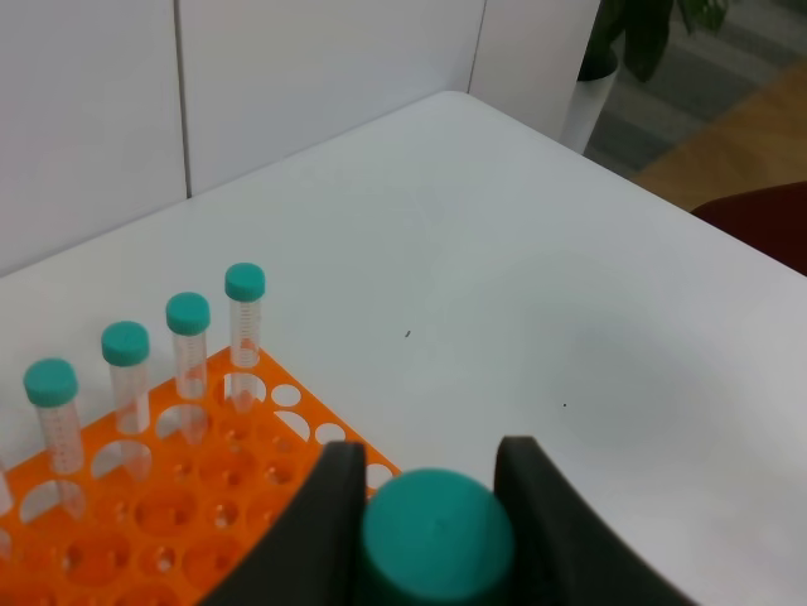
Operator: Would the hand remain short of the rack seen at x=165, y=506 following a 0.13m forward move along its axis? (yes/no)
Robot: yes
Operator: hmm, the rack seen at x=165, y=506... left of my hand or right? Reply in plain English.
Robot: Easy: left.
Operator: camera image wise should i go up or down to be aiming at the rack seen at x=165, y=506
Reply in plain English.
Robot: Should be down.
Operator: how far r the fingers from the cap seen at x=438, y=532
Reply in plain English.
Robot: 0.021m.
